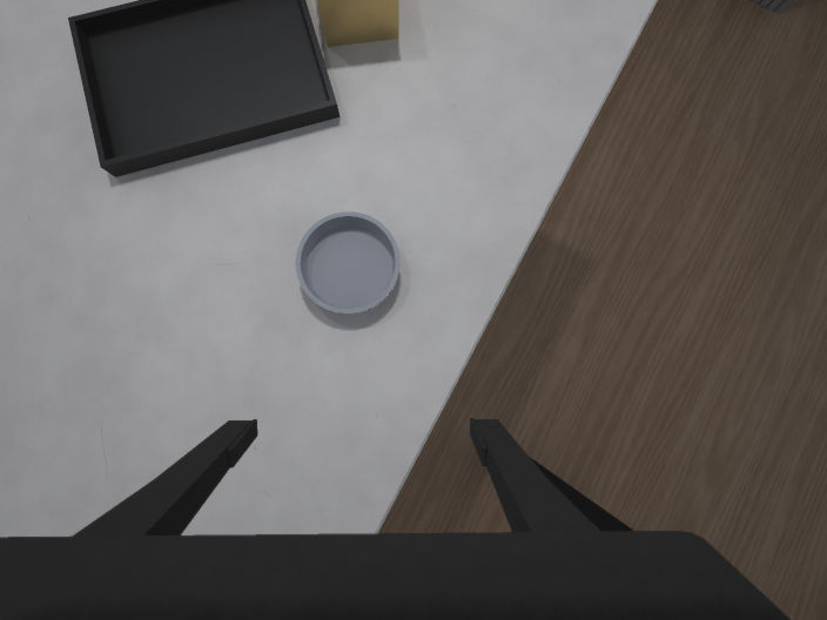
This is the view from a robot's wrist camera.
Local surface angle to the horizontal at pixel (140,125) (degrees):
0
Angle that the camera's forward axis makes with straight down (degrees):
7
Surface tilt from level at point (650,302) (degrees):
0
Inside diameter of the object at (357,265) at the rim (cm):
6.1
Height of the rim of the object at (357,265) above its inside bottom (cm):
1.2
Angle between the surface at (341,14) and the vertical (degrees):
0
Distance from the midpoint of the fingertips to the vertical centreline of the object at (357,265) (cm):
8.6
